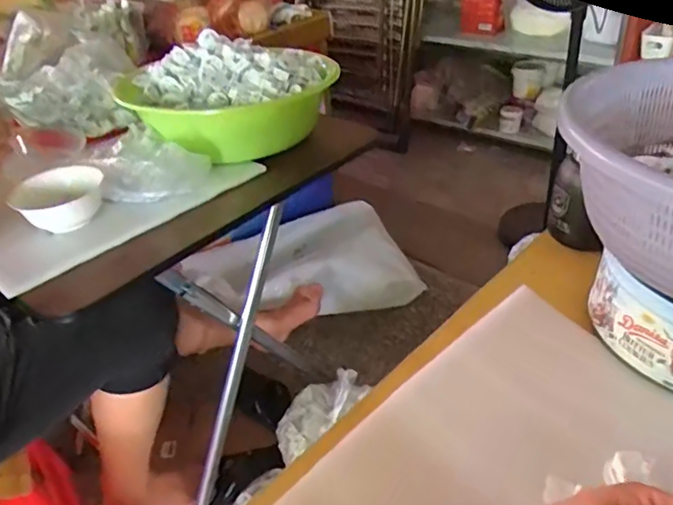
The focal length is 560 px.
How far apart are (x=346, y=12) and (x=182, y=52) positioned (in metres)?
1.615

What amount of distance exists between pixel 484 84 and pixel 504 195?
58.1 cm

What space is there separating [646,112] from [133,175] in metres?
0.571

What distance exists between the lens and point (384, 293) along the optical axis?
156.1 cm

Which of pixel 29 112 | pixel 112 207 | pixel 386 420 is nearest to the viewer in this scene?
pixel 386 420

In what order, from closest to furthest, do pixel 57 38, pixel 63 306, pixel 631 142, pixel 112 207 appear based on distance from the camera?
pixel 631 142, pixel 63 306, pixel 112 207, pixel 57 38

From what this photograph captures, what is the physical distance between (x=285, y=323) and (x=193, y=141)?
2.011ft

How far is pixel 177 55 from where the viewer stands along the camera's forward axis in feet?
2.975

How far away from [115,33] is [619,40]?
1518 mm

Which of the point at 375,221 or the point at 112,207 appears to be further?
the point at 375,221

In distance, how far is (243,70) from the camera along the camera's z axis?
864 millimetres

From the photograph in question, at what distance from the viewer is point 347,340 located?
1522mm

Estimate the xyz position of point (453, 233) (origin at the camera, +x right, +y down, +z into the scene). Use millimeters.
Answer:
(427, -70, 2049)

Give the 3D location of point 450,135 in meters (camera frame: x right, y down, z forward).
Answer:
(0.466, -0.479, 2.296)

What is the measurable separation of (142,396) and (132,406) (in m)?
0.031

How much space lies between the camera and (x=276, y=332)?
129.2 centimetres

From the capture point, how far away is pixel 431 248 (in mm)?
2052

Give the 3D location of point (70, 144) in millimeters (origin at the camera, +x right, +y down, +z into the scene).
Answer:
(-427, -173, 898)

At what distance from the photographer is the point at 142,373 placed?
91.8 centimetres

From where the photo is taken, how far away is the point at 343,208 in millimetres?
1733

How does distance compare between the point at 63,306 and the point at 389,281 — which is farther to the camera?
the point at 389,281

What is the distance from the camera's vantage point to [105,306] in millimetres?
787

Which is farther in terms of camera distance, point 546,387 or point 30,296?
point 30,296
